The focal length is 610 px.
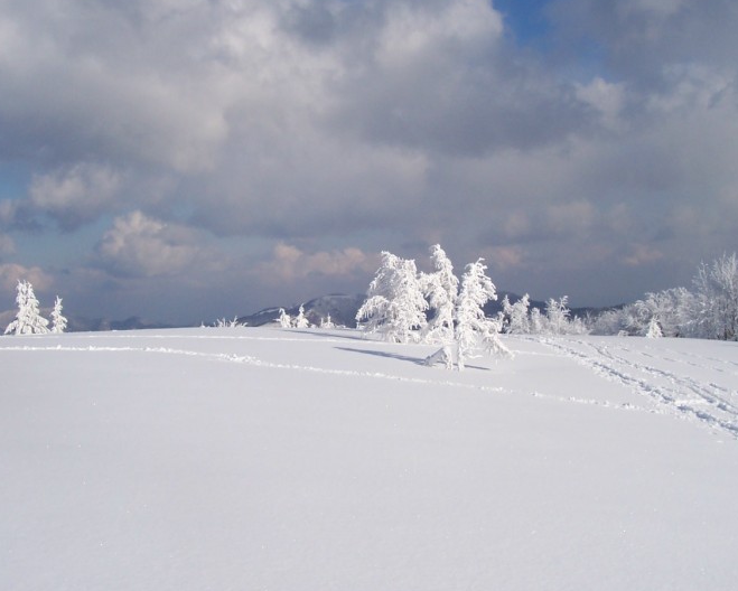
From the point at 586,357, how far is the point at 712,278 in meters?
31.1

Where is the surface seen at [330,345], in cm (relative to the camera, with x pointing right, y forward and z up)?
(-177, 2874, -233)

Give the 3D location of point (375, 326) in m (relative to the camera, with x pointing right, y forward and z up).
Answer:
(0.38, 34.22, -1.71)

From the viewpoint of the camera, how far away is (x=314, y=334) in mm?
37272

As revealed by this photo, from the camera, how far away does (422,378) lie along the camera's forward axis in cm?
1900

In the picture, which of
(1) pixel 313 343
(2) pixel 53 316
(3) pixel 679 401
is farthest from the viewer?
(2) pixel 53 316

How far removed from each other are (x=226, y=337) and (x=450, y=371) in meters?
13.5

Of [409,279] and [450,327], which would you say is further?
[409,279]

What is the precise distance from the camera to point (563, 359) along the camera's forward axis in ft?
87.9

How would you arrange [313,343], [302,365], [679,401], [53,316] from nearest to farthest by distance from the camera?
[679,401]
[302,365]
[313,343]
[53,316]

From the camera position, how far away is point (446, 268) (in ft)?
85.9

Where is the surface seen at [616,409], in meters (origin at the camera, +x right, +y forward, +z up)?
(6.11, 15.13, -2.80)

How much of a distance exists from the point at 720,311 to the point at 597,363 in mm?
32949

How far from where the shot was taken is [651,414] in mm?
14588

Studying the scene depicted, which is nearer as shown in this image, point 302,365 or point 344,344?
point 302,365

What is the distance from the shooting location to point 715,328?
170 feet

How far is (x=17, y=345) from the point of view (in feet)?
82.4

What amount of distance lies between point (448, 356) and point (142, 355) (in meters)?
10.7

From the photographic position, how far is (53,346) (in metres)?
24.3

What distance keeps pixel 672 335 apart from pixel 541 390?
57.2 metres

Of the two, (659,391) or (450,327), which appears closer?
(659,391)

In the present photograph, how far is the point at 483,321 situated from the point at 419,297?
939 centimetres

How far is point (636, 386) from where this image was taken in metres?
19.3
